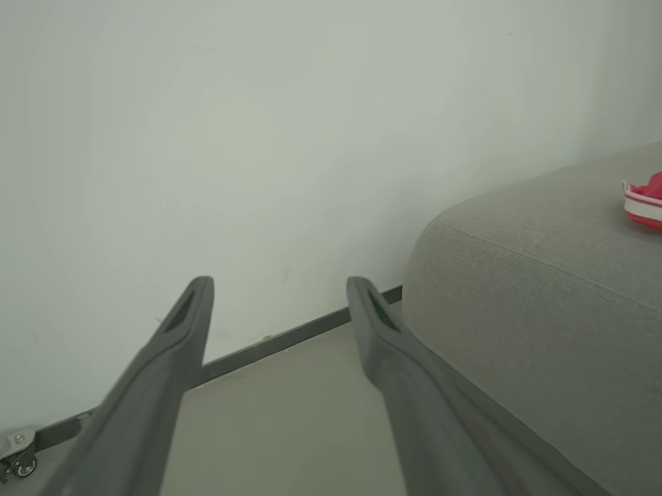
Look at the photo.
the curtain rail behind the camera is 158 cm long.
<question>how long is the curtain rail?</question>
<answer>the curtain rail is 158 cm long.</answer>
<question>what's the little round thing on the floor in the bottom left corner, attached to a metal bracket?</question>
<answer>a caster wheel</answer>
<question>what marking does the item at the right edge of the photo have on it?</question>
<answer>it has a white band with a thin red stripe along it.</answer>
<question>Work out how far the white wall at (123, 138) is from the camera's viewpoint. Reply in plain English.</question>
<answer>47.0 cm.</answer>
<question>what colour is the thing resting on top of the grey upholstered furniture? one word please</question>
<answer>red</answer>
<question>From where this photo was taken, how far away is the surface at (312, 114)? Reply in plain English.</question>
<answer>Roughly 61.5 cm from the viewpoint.</answer>
